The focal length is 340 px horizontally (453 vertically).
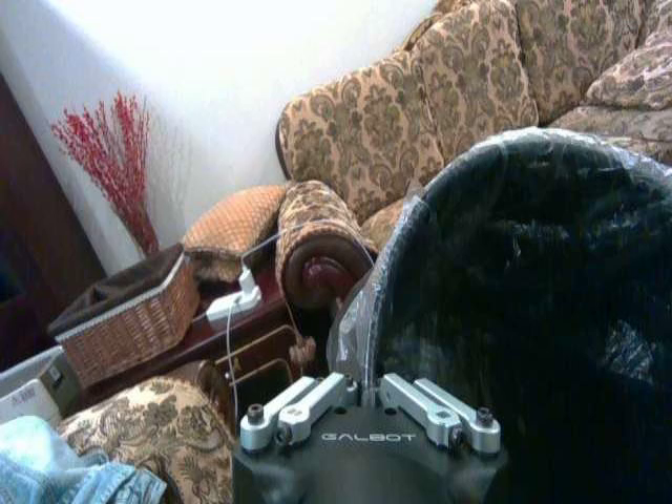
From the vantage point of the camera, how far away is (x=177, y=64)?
1.747m

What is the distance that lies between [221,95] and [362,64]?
30.77 inches

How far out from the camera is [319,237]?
1175 millimetres

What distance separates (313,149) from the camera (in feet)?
5.430

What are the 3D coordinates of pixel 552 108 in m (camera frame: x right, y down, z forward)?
(1.096, -0.568, 1.745)

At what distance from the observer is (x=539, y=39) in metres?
1.708

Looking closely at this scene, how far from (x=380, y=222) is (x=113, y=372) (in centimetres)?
118.0

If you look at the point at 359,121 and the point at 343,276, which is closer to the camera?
the point at 343,276

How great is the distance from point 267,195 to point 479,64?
1162 millimetres

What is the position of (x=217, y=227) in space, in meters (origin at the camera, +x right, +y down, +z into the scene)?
(-0.553, -0.096, 1.544)

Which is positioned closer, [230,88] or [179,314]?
[179,314]

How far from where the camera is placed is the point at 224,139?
1869 millimetres

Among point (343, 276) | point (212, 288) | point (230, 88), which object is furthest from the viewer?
point (230, 88)

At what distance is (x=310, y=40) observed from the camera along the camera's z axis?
1826mm

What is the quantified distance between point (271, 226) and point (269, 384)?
1.730 feet

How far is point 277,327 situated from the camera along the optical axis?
131.7cm

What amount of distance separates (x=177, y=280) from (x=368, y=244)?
2.477 feet

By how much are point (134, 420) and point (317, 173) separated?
116.6 cm

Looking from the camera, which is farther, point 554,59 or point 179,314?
point 554,59

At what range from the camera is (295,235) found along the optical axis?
3.910 ft

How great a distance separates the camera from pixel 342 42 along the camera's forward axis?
1.858 meters

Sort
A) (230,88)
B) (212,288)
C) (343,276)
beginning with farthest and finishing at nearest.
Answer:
(230,88), (212,288), (343,276)

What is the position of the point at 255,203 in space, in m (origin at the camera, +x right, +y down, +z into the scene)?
(-0.400, -0.187, 1.617)
